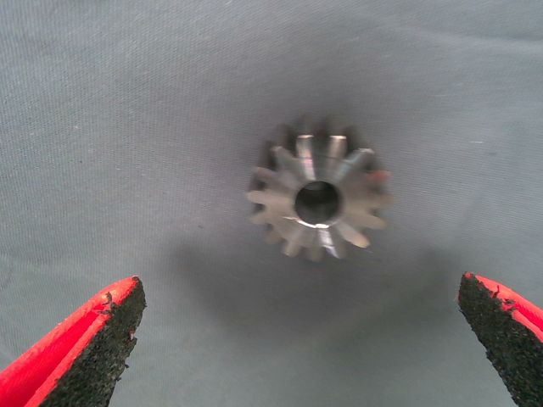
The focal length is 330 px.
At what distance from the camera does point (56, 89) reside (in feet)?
0.352

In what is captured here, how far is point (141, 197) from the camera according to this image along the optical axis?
125mm

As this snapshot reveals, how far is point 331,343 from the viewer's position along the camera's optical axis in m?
0.156

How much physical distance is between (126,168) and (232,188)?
3.9cm

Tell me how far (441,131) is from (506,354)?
0.221 ft

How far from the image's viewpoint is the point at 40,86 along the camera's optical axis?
0.107 m

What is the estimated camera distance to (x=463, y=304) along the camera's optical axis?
0.096m

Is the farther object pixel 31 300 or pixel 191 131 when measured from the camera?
pixel 31 300

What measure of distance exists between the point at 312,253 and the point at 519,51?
8.5 centimetres

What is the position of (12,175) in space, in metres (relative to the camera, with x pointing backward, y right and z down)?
(-0.123, -0.100, -0.013)

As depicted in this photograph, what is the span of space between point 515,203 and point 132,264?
6.02 inches

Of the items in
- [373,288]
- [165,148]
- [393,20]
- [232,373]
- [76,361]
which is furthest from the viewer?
[232,373]

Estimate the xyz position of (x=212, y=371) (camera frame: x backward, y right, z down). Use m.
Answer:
(-0.172, -0.032, 0.086)

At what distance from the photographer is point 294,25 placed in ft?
0.311

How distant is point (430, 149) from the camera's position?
4.34 inches

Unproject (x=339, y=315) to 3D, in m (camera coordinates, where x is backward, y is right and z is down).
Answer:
(-0.147, 0.030, 0.048)

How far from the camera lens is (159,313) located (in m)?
0.153

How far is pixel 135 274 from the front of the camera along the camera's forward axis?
0.142 metres

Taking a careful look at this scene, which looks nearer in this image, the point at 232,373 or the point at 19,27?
the point at 19,27

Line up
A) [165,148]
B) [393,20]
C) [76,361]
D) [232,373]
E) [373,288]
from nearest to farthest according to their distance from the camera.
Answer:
[76,361] → [393,20] → [165,148] → [373,288] → [232,373]

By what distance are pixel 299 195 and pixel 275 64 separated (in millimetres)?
41

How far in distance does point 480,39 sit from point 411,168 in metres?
0.042

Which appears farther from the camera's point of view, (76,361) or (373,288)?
(373,288)
